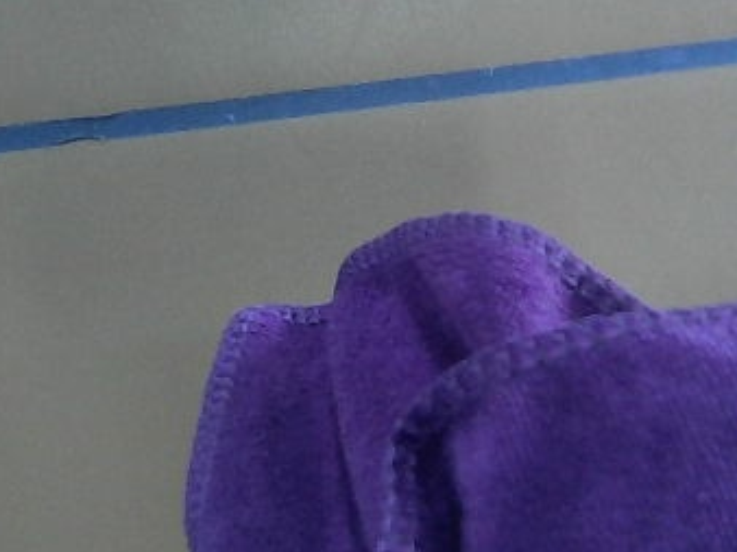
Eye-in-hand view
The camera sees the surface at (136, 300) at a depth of 36.4 cm.
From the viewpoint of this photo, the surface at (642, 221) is 37.0 cm away.
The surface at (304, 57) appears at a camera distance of 37.7 cm.
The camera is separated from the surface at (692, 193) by 37.1 cm.
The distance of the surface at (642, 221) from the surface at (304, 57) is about 13.9 cm.
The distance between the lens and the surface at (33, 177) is 37.0 cm.
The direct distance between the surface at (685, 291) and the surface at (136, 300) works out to 20.0 cm.
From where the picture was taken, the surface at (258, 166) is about 37.1 cm away.
